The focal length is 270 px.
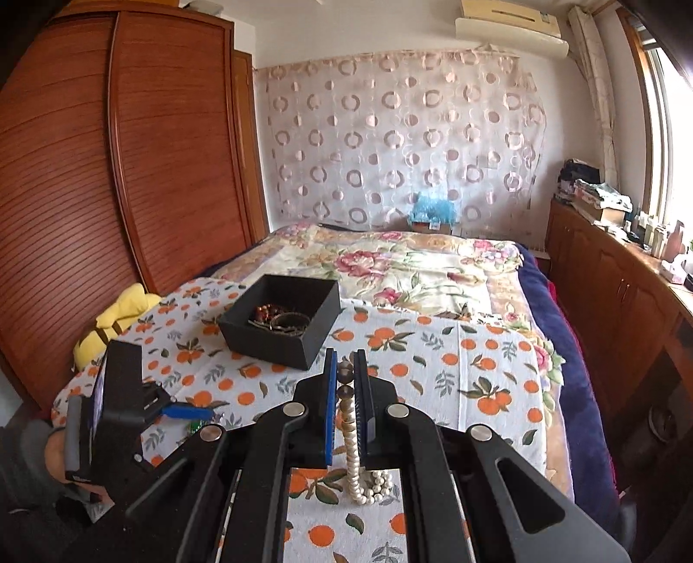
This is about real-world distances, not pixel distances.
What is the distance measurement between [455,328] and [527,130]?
6.457 ft

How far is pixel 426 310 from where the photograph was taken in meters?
0.855

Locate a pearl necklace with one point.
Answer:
[355, 450]

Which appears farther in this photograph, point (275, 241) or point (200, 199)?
point (275, 241)

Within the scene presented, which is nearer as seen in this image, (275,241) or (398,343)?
(398,343)

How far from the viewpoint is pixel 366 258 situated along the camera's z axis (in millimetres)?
1249

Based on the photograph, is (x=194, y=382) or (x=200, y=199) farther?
(x=200, y=199)

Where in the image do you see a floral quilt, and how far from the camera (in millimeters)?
(390,268), 1139 millimeters

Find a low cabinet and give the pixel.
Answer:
(614, 276)

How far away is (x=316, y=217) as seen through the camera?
7.553 feet

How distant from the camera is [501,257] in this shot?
1157mm

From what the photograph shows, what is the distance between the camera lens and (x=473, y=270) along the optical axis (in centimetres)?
108.1

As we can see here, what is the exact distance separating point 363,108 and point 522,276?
1640mm

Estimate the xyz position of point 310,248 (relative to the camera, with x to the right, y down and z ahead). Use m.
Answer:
(-0.182, -0.230, 1.396)

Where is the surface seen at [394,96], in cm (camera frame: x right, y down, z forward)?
(37.0, -145.8, 157.7)

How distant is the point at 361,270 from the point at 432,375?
877 mm

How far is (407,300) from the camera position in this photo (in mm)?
913

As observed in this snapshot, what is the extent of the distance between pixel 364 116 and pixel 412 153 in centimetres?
46.7

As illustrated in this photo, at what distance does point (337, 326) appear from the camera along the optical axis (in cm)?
38.3

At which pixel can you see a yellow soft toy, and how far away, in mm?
(121, 312), 580 mm

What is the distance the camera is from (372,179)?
198.2cm

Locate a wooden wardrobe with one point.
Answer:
(108, 173)
